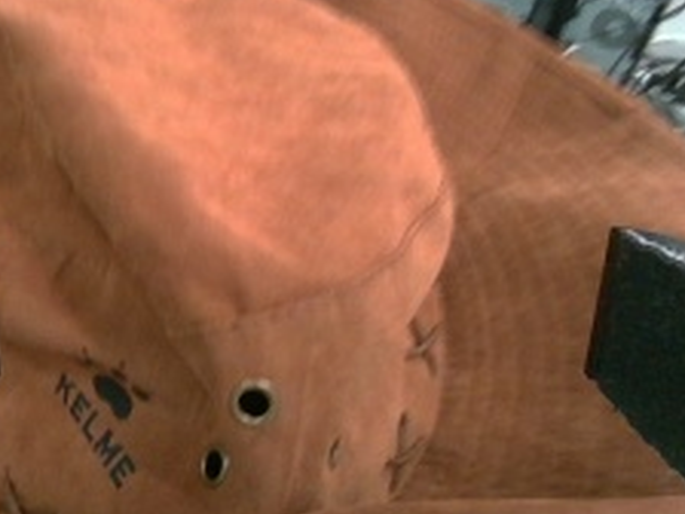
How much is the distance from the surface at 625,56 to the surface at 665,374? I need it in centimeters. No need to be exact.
About 150 centimeters
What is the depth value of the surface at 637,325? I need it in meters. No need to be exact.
About 0.10 meters
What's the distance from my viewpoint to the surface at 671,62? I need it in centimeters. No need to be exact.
About 193 centimeters
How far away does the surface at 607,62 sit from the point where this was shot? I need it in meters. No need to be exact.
About 1.46 meters
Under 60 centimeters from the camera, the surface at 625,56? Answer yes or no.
No
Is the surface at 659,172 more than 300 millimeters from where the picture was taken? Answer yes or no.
No
